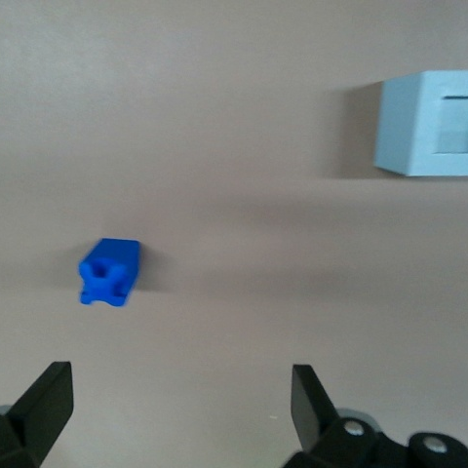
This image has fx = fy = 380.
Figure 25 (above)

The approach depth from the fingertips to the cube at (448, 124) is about 21 cm.
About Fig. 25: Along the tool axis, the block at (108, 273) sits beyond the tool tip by 21 cm.
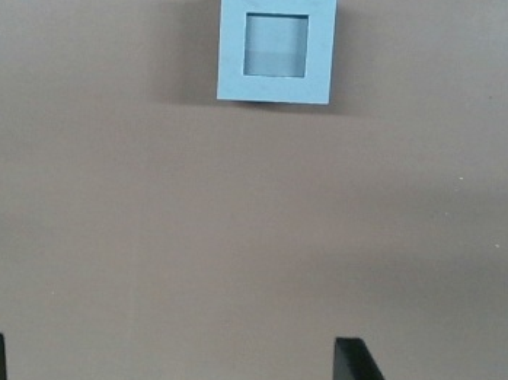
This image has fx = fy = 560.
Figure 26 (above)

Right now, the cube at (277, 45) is 34 cm from the gripper tips.
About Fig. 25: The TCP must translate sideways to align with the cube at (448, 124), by 23 cm right.
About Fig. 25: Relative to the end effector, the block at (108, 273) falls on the left.
